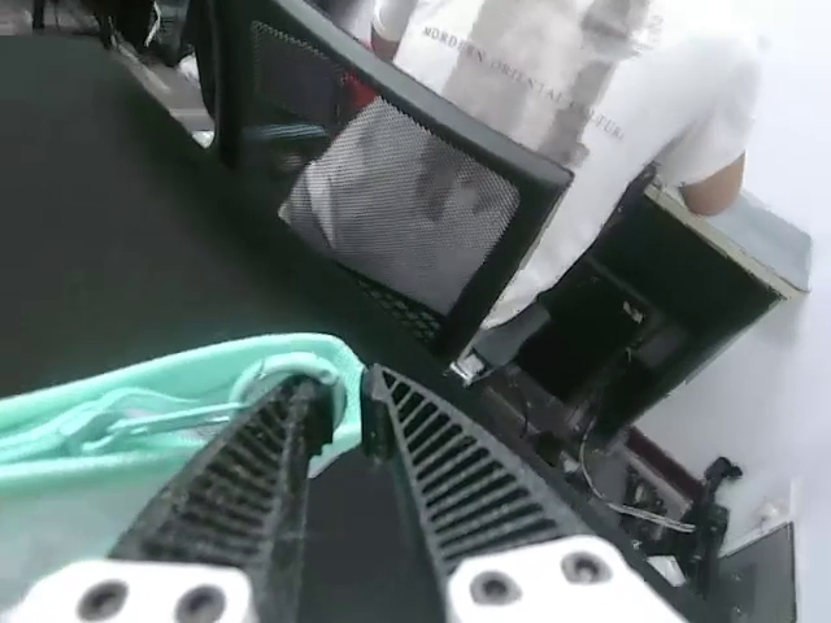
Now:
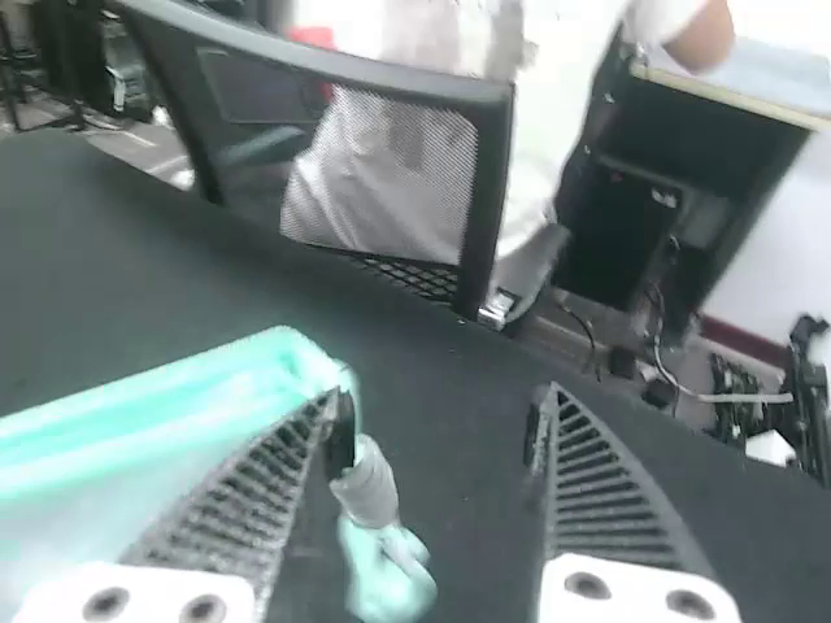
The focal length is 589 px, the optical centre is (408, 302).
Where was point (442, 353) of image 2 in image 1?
hidden
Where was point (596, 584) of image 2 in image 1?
on the gripper
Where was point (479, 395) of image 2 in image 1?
hidden
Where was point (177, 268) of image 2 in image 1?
[176, 226]
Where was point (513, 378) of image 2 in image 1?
hidden
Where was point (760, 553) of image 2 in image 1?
out of view
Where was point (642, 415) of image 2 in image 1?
hidden
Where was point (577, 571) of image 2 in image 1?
on the gripper
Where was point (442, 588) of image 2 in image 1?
out of view
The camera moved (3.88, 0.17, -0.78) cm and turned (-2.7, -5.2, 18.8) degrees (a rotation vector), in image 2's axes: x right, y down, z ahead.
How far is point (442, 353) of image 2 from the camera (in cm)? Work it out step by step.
Match in image 1: hidden, so can't triangulate
Estimated depth ~ 46.1 cm
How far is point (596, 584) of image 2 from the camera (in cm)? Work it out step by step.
Match in image 1: it moves with the camera, so can't triangulate
Estimated depth ~ 7.9 cm
